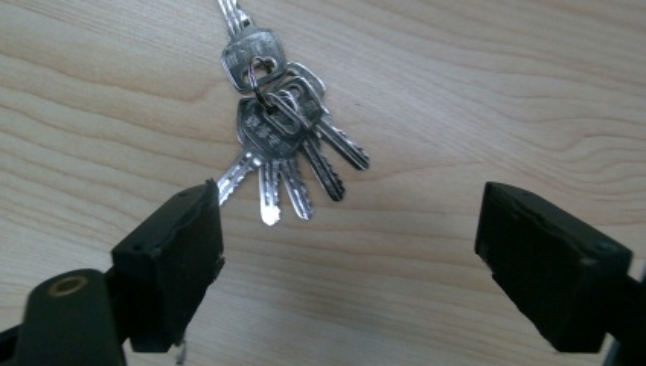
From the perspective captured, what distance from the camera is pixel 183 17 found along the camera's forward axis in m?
0.129

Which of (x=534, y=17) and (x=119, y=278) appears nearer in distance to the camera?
(x=119, y=278)

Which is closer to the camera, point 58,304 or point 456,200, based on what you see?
point 58,304

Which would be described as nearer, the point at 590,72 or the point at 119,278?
the point at 119,278

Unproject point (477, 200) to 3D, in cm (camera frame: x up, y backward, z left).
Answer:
(-0.8, -14.1, -6.6)

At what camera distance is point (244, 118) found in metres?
0.131

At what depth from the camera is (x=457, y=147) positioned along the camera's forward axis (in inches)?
5.44

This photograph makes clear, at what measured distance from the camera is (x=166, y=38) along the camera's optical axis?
5.10 inches

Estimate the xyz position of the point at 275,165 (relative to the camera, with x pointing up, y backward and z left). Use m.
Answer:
(0.007, -0.135, 0.019)

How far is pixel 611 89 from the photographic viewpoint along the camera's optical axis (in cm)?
13.8

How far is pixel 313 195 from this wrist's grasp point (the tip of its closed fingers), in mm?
29

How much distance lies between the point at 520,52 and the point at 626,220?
8.8cm

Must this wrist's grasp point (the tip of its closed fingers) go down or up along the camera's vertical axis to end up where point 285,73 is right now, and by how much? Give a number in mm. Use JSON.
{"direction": "up", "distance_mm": 49}

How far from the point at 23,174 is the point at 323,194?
0.122m

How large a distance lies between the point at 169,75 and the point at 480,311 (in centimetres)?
16.5

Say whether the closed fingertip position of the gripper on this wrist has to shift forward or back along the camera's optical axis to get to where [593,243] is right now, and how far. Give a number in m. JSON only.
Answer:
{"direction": "back", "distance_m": 0.048}

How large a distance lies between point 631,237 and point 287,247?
0.496 ft

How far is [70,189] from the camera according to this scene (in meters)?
0.134

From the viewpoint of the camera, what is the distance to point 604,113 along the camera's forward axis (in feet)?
0.455

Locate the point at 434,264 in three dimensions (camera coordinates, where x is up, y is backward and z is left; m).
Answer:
(-0.035, -0.143, -0.049)

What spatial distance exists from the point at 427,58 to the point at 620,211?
10.8 centimetres

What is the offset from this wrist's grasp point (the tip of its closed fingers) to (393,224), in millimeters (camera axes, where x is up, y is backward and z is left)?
(-11, -28, -21)

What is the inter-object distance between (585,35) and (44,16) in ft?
0.707

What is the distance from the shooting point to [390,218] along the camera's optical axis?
14.0 centimetres

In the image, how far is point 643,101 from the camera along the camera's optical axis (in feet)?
0.456
